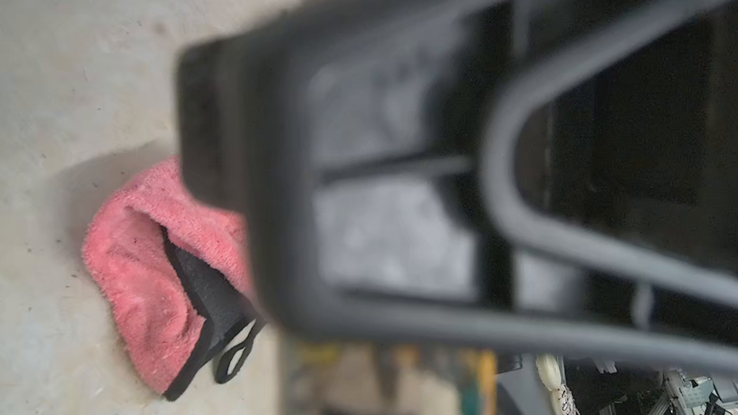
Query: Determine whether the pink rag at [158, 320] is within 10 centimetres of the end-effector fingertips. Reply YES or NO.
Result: NO
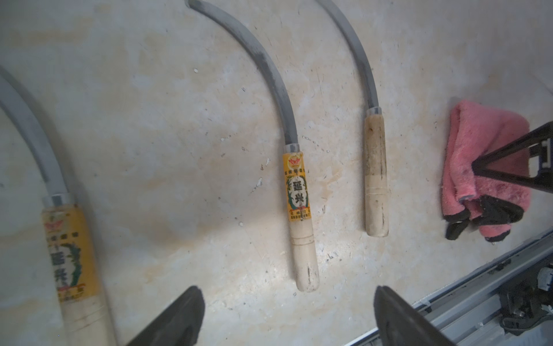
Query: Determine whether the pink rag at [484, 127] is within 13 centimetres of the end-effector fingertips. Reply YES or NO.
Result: NO
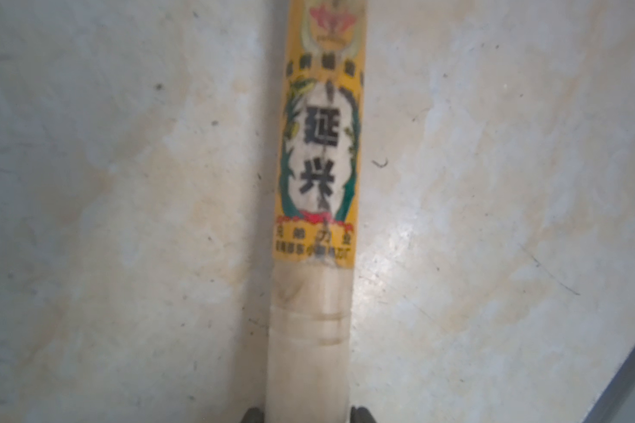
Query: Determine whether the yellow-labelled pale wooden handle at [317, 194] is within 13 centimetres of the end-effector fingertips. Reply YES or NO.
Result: YES
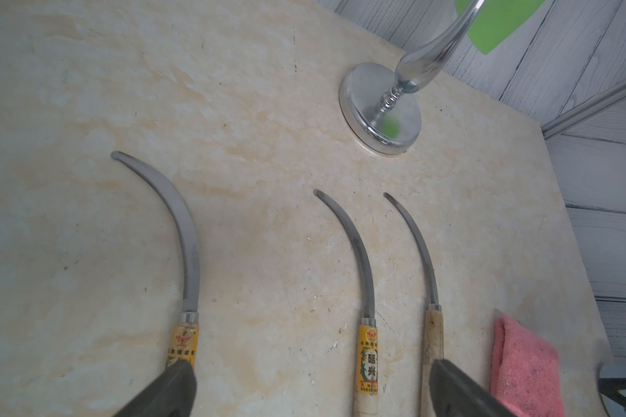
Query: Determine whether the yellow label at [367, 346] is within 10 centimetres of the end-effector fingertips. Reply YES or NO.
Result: NO
